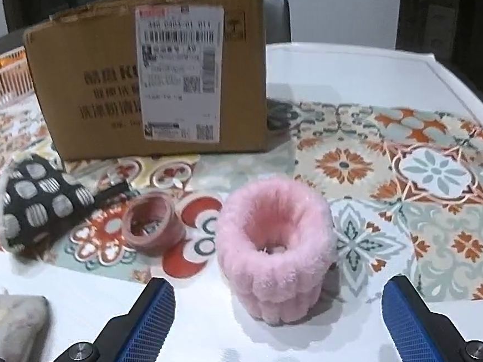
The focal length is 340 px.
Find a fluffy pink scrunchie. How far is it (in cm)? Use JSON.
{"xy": [258, 256], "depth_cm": 16.1}
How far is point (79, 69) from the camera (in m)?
0.257
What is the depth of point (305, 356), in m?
0.168
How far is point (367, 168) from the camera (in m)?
0.305
